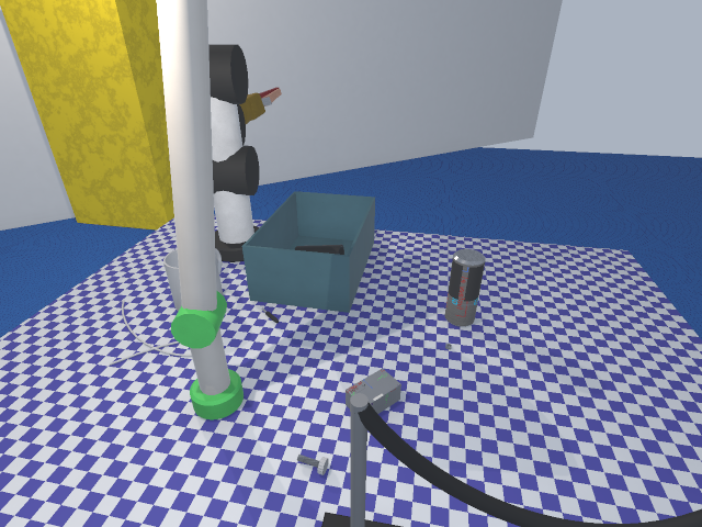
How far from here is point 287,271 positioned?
76.1 cm

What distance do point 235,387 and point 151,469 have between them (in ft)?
0.44

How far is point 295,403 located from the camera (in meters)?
0.59

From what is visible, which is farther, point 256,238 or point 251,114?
point 251,114

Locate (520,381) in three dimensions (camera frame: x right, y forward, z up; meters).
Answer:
(0.257, 0.625, -0.179)

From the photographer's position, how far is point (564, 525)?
0.993 ft

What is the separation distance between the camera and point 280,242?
0.93m

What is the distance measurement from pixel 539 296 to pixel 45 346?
90.1 centimetres

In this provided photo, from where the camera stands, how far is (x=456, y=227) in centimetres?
287.0

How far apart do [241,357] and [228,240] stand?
14.18 inches

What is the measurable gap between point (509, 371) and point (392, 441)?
0.42 m

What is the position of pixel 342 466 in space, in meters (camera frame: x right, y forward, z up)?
(-0.010, 0.505, -0.247)

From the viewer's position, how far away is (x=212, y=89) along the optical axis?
0.77 m

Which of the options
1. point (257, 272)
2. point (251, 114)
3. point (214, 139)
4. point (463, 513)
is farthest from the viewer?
point (251, 114)

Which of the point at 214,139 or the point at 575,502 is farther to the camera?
the point at 214,139

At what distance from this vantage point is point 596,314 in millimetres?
772

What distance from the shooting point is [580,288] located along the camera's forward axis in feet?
2.79

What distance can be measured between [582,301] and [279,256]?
0.59 meters

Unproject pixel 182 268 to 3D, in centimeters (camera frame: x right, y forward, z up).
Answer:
(-18.9, 46.4, -0.6)

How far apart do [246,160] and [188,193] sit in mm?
466

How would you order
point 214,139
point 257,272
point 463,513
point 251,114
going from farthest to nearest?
point 251,114 > point 214,139 > point 257,272 > point 463,513

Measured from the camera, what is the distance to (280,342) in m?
0.70
